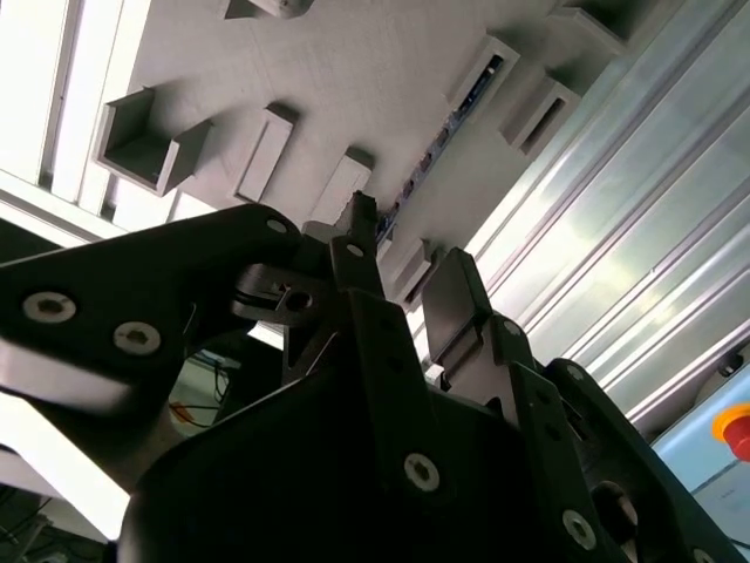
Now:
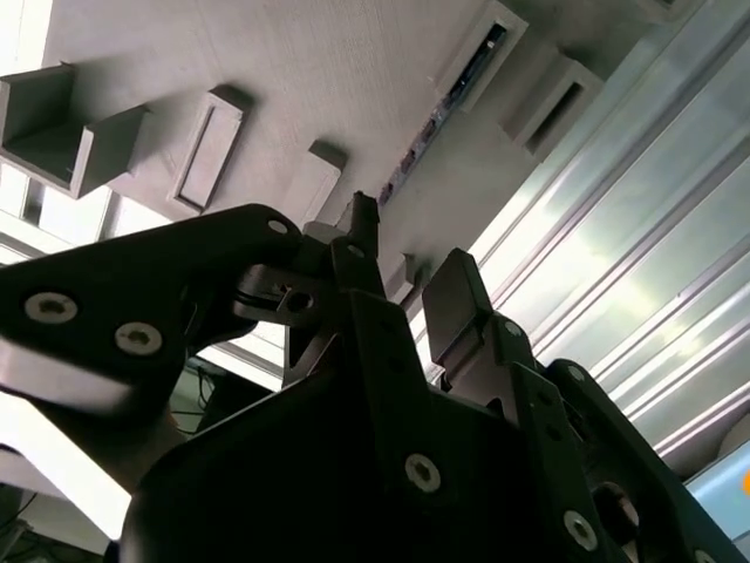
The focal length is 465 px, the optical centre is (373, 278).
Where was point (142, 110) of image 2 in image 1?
[208, 124]
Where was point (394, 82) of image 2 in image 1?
[414, 99]
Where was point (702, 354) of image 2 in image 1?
[675, 321]
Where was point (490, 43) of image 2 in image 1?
[491, 70]
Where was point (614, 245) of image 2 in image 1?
[596, 229]
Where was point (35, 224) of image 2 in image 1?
[109, 220]
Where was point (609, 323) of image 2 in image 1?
[595, 295]
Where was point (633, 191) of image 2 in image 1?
[610, 183]
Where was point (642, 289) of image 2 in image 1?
[621, 266]
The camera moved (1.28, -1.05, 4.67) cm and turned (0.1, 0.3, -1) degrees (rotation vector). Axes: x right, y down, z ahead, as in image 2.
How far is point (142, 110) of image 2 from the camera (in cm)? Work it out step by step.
Same point in image 1: (208, 124)
Lens distortion: small
With the camera's turn undone = (208, 124) rotated by (-0.1, -0.3, 1) degrees = (208, 122)
Parallax in x = 208 - 142 = 66 px
Pixels from centre = 208 - 373 = -165 px
Depth = (focal length × move right - pixels from centre × move ahead) / parallax = (465 × 1.28 - (-165) × 4.67) / 66 = (595.2 - (-770.55)) / 66 = 1365.75 / 66 = 20.7 cm
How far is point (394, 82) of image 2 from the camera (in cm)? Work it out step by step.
Same point in image 1: (414, 99)
Lens distortion: small
With the camera's turn undone = (414, 99) rotated by (-0.1, -0.3, 1) degrees = (415, 101)
Parallax in x = 415 - 394 = 21 px
Pixels from centre = 415 - 373 = 42 px
Depth = (focal length × move right - pixels from centre × move ahead) / parallax = (465 × 1.28 - 42 × 4.67) / 21 = (595.2 - 196.14) / 21 = 399.06 / 21 = 19.0 cm
